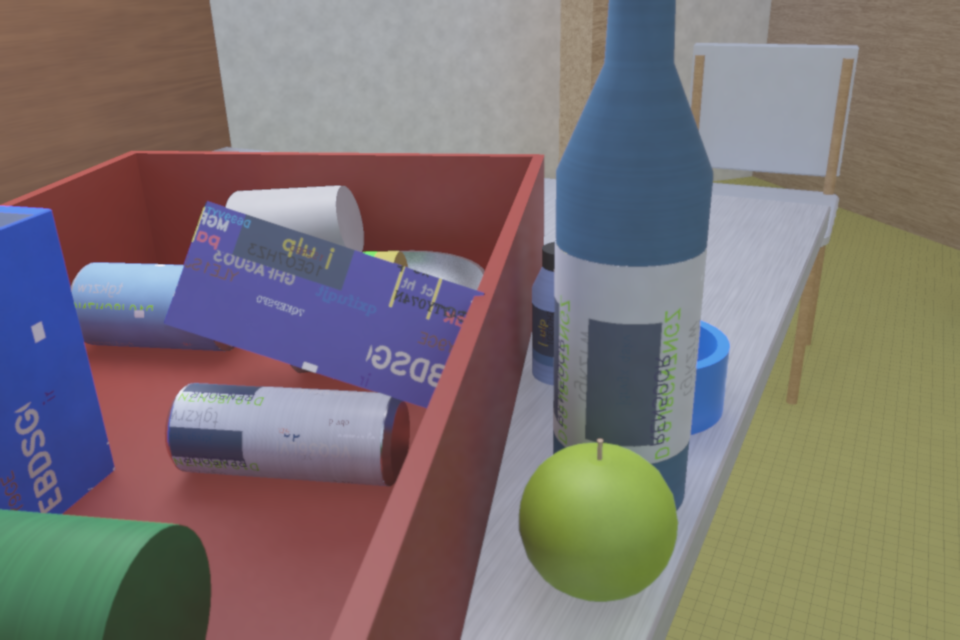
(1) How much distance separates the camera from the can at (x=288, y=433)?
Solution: Close to 18.0 inches.
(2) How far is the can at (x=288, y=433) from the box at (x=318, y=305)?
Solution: The distance is about 3.1 inches.
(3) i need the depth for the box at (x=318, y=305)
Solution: About 16.9 inches.
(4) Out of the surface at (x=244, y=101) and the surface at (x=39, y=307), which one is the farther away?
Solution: The surface at (x=244, y=101) is further.
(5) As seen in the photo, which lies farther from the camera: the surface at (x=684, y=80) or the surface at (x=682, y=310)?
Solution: The surface at (x=684, y=80) is more distant.
